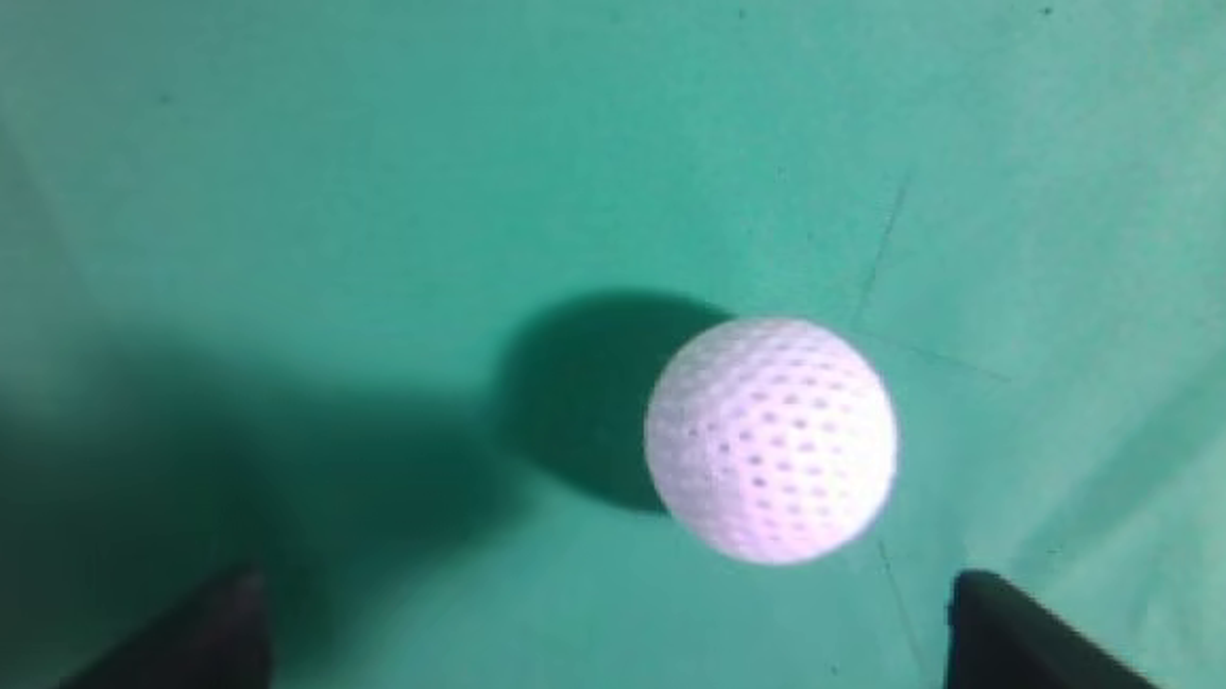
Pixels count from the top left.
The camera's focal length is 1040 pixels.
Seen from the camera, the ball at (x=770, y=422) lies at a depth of 0.147 m.
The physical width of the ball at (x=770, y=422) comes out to 0.038 m.
